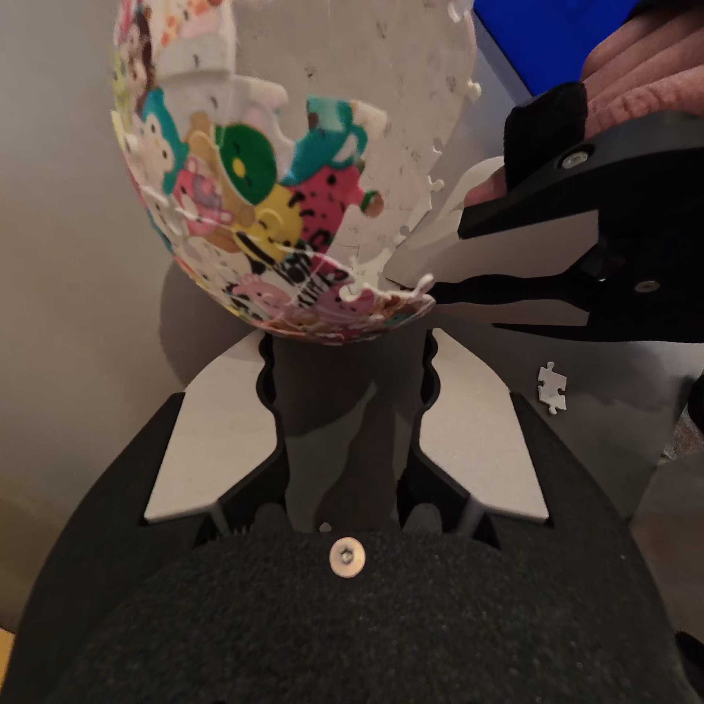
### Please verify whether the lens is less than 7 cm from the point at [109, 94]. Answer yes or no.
no

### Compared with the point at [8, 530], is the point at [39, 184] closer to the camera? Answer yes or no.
no

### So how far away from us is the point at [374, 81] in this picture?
roughly 9.4 cm

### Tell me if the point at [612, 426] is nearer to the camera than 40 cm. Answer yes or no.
yes

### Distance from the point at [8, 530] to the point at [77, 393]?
roughly 5.4 cm

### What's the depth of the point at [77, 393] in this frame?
roughly 12.9 cm

